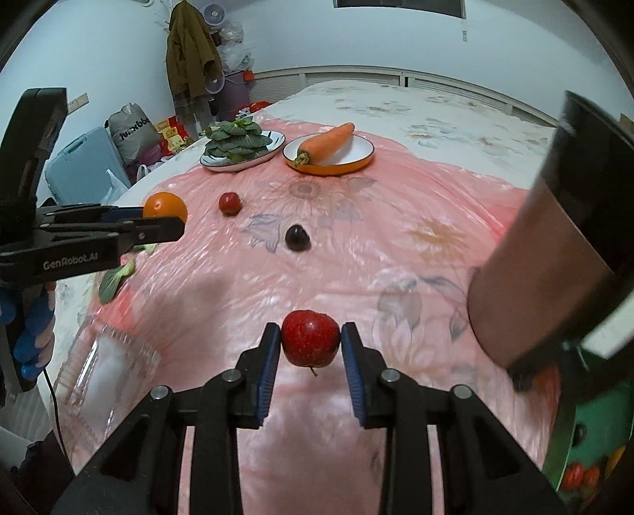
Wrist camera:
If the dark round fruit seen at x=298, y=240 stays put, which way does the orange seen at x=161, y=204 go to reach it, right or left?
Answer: right
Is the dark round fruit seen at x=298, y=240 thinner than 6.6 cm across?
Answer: Yes
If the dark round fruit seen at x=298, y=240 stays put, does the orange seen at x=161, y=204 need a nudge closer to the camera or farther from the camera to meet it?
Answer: farther
